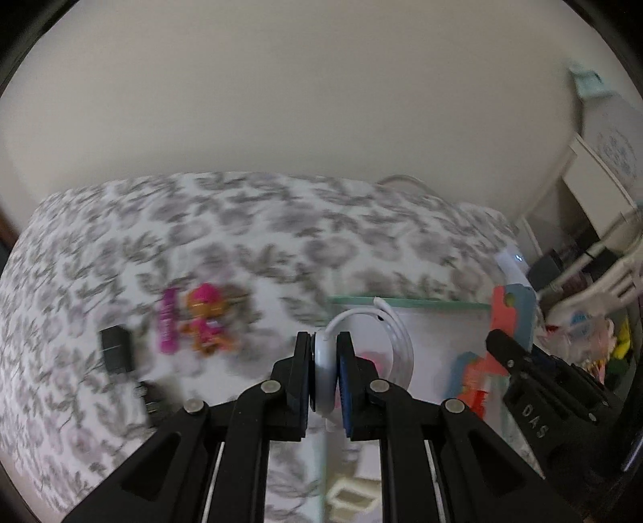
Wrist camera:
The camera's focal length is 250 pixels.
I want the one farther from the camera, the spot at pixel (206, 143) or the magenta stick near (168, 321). The spot at pixel (206, 143).
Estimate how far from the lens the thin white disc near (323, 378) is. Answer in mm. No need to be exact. Around 96 millimetres.
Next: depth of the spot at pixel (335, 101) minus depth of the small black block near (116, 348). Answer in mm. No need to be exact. Around 115 millimetres.
